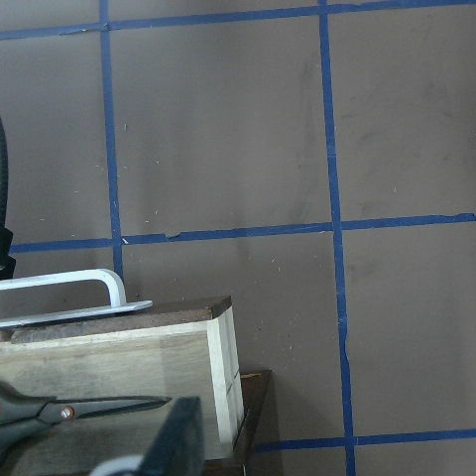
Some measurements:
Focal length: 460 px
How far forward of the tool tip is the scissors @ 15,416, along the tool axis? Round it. 15cm
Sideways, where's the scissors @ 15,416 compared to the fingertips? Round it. Left 22cm
